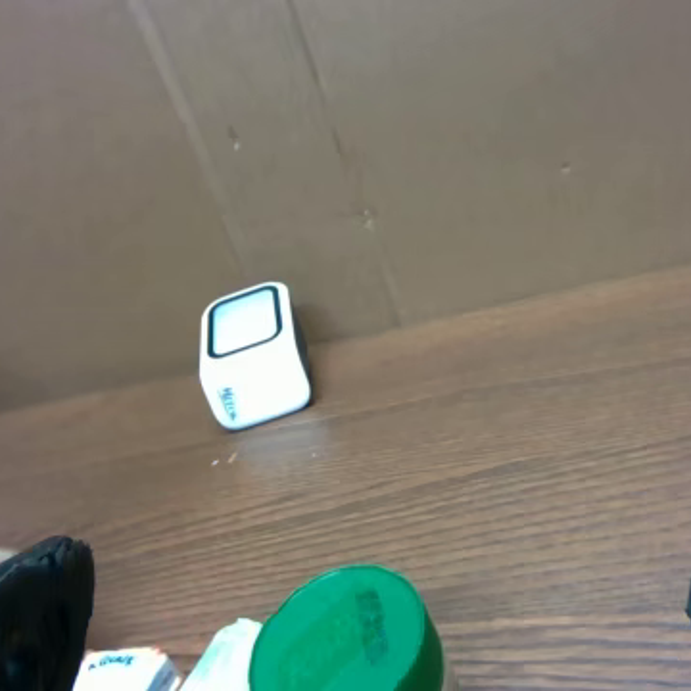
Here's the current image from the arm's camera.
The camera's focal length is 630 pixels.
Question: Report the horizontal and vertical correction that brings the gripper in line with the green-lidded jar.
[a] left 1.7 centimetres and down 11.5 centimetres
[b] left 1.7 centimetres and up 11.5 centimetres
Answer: [a]

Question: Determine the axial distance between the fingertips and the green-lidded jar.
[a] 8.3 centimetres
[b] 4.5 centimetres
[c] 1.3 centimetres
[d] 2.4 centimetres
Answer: [a]

